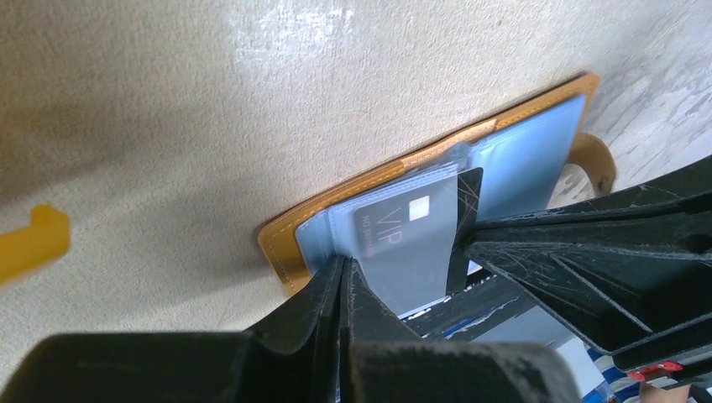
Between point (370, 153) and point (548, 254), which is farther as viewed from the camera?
point (548, 254)

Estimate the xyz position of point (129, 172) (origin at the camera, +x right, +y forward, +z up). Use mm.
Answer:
(-57, 87, 8)

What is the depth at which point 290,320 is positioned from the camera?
0.082 metres

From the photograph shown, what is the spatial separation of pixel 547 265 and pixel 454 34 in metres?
0.105

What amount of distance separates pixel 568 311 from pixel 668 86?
157mm

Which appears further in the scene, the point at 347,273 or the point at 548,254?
the point at 548,254

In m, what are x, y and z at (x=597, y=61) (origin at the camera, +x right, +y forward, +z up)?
(0.104, 0.158, 0.063)

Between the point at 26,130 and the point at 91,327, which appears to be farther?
the point at 91,327

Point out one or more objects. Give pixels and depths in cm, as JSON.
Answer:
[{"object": "tan-orange leather-like card holder", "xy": [281, 248], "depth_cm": 12.7}, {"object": "grey-silver flat rectangular card", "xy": [395, 248], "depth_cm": 15.3}]

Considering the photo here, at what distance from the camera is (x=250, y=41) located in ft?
0.269

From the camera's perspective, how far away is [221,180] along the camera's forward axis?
0.335ft

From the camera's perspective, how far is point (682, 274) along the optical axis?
0.138 m

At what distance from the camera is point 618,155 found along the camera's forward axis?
0.811 ft

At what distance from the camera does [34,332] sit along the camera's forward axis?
104 mm

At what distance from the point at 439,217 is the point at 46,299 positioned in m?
0.134

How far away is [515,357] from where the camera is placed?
0.032m

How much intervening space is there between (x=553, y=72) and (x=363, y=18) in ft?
0.315

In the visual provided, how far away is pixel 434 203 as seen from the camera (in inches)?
5.81
